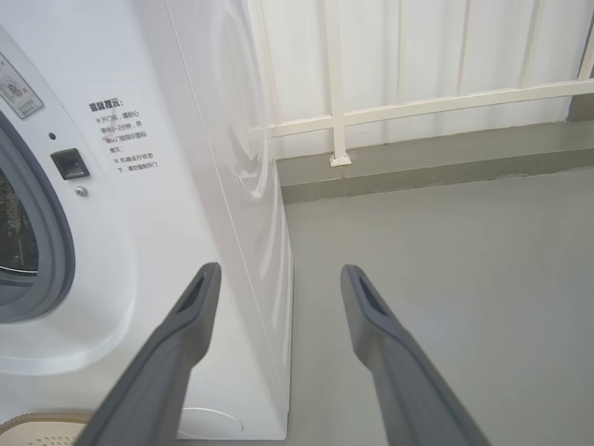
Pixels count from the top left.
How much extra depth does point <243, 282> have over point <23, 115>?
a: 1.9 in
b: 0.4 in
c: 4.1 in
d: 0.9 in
c: 4.1 in

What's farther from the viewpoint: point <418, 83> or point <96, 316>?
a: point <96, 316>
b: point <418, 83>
b: point <418, 83>

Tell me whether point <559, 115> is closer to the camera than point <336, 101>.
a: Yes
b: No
b: No

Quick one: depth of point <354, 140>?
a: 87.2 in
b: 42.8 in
b: 42.8 in

